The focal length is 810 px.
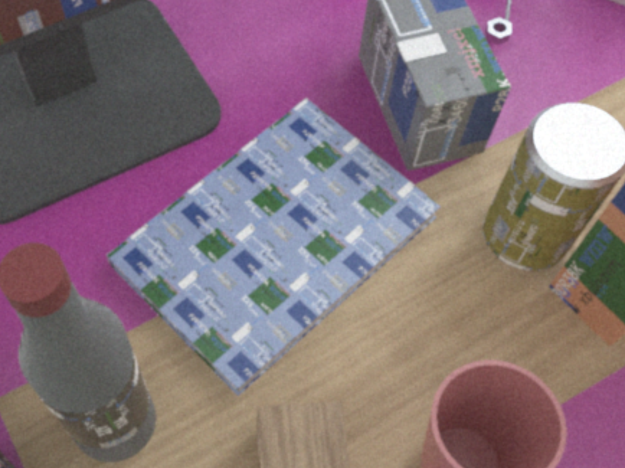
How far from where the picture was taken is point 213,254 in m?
0.604

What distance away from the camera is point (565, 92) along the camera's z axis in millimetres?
718

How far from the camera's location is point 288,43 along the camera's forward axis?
731 mm

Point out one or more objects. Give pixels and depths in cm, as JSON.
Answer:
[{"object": "bottle", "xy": [77, 356], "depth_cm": 40.0}]

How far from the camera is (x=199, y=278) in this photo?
0.593m

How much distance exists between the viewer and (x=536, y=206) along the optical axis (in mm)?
559

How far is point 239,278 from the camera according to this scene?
1.953 feet
